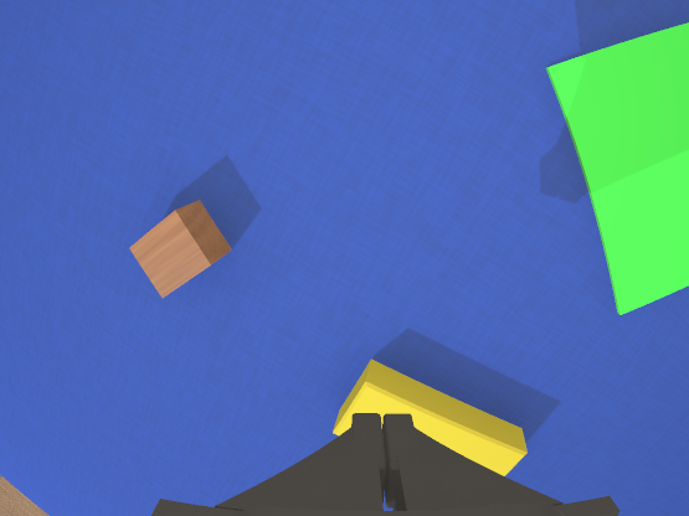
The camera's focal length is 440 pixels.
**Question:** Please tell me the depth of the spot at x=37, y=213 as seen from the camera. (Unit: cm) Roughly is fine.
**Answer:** 20

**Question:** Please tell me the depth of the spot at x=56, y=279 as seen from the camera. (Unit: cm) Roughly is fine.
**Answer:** 21

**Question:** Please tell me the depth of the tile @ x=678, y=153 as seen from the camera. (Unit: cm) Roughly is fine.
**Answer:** 13

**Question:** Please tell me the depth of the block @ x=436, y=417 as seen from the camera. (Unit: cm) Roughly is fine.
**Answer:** 17

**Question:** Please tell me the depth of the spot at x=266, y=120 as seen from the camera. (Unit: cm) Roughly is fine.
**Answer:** 16

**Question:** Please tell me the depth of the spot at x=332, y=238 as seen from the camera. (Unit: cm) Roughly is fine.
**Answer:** 17

